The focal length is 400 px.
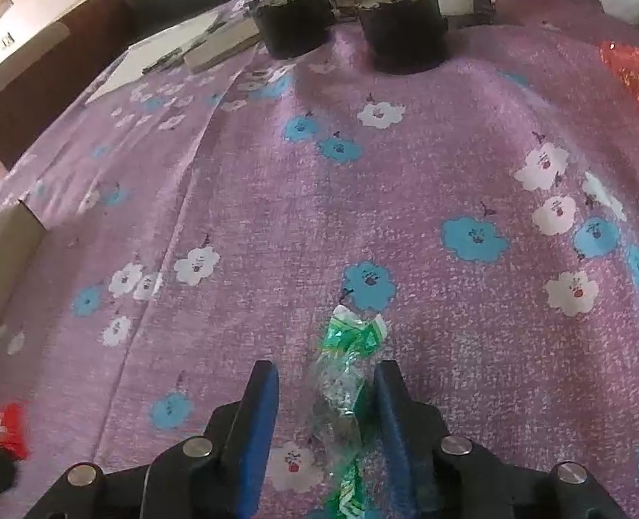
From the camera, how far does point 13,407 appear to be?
0.571 ft

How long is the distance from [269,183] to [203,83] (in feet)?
0.69

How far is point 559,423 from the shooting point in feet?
0.33

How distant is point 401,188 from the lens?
0.594 feet

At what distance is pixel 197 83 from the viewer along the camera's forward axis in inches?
14.17

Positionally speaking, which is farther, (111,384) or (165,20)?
(165,20)

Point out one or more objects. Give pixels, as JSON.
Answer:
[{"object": "green-and-clear wrapped candy", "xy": [343, 394]}]

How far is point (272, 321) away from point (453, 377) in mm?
74

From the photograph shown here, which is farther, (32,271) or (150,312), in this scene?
(32,271)

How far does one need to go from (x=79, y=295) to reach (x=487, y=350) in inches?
8.85

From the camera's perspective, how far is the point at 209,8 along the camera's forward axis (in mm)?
1264

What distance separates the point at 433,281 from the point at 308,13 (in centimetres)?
28.1

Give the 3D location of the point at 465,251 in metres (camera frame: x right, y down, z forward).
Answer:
(0.058, -0.003, 0.149)

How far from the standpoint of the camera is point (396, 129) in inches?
8.23

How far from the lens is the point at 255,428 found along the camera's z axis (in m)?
0.09

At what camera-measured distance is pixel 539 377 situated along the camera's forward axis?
0.11 meters

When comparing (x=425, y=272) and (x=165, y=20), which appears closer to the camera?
(x=425, y=272)

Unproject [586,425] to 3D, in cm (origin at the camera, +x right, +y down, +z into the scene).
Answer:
(8.3, 5.1, 9.5)
